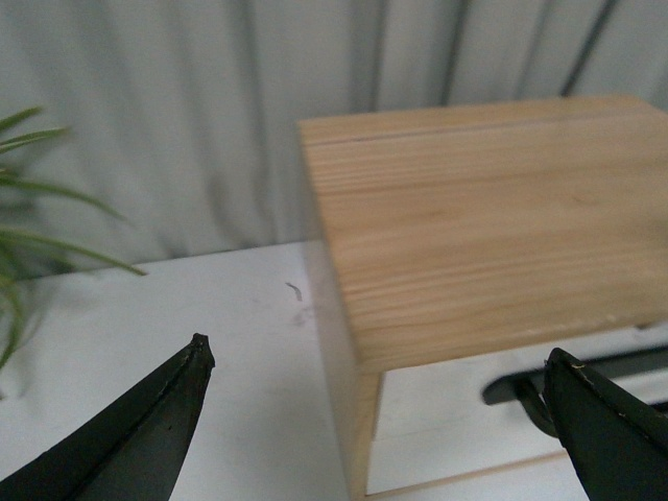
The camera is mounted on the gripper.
lateral/vertical alignment correction for the white drawer @ (448, 416)

60 millimetres right and 138 millimetres down should do it.

How far ahead, along the approach direction, is the white drawer @ (448, 416) from the gripper fingers?

90 millimetres forward.

